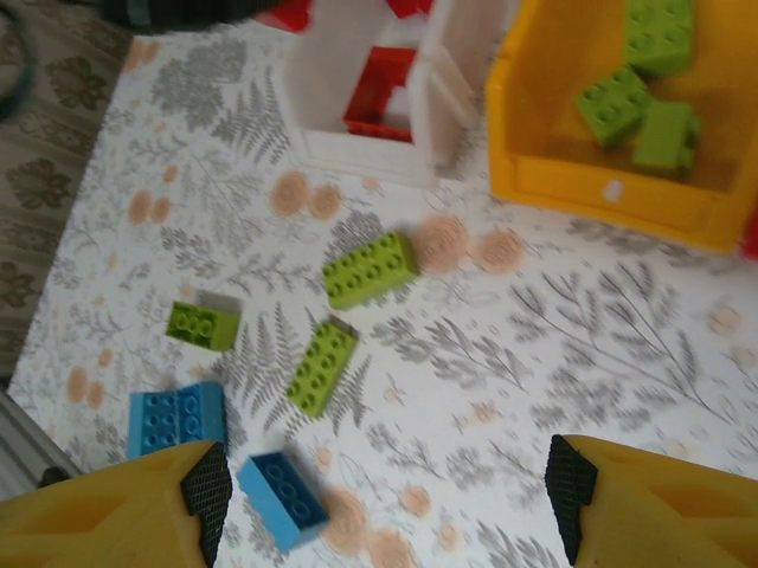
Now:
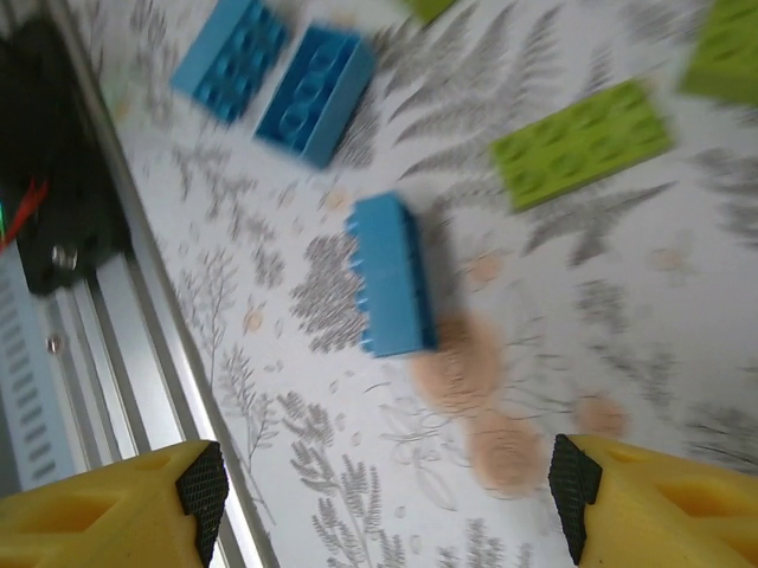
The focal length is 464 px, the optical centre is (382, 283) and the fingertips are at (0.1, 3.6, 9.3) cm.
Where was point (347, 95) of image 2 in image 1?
[212, 412]
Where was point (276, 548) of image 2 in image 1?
out of view
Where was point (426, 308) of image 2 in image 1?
[309, 498]
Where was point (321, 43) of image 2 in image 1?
[185, 396]
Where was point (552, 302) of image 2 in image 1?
[361, 452]
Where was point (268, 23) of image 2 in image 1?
[158, 401]
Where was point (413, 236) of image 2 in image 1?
[283, 465]
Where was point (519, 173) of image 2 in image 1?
[302, 400]
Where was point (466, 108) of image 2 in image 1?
[271, 376]
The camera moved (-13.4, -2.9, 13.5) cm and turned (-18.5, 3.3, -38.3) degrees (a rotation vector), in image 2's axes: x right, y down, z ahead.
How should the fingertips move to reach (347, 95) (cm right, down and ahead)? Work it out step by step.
Same point in image 1: (212, 412)
Lens distortion: small
With the camera's turn undone = (212, 412) rotated by (18.5, -3.3, 38.3) degrees = (186, 126)
Shift in x = 186 - 347 = -161 px
Pixels from centre = 186 - 382 = -196 px
Depth = (focal length · move right - pixels from centre · move ahead) / shift = (464 · (-13.4) - (-196) · 13.5) / (-161) = (-6217.6 - (-2646)) / (-161) = -3571.6 / (-161) = 22.2 cm
Right of the camera = (x - centre x) · depth / focal length = (347 - 382) · 22.2 / 464 = -1.7 cm
Down from the camera = (y - centre y) · depth / focal length = (95 - 283) · 22.2 / 464 = -9.0 cm
From the fingertips = (right, down, depth) - fingertips = (-1.7, -9.0, 22.2) - (0.1, 3.6, 9.3) = (-1.8, -12.6, 12.9) cm
Between the fingers? no
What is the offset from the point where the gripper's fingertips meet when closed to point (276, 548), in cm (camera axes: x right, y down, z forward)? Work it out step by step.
Same point in image 1: out of view, so can't triangulate
Depth ≈ 20.5 cm
Right of the camera ≈ -4.7 cm
Down from the camera ≈ 11.9 cm
From the fingertips = (right, down, depth) - fingertips = (-4.7, 11.9, 20.5) - (0.1, 3.6, 9.3) = (-4.8, 8.3, 11.2) cm
Between the fingers? no
